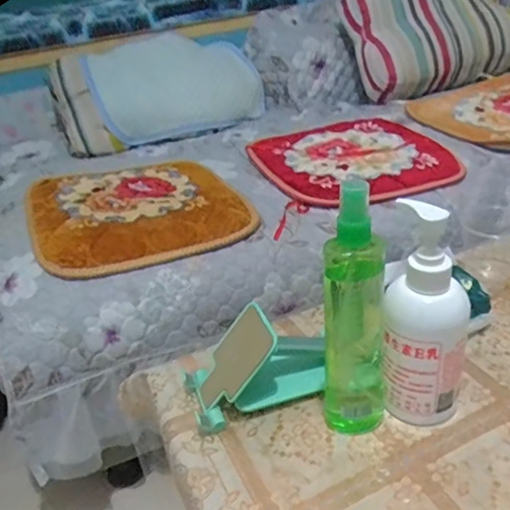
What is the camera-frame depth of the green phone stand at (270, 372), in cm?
45.5
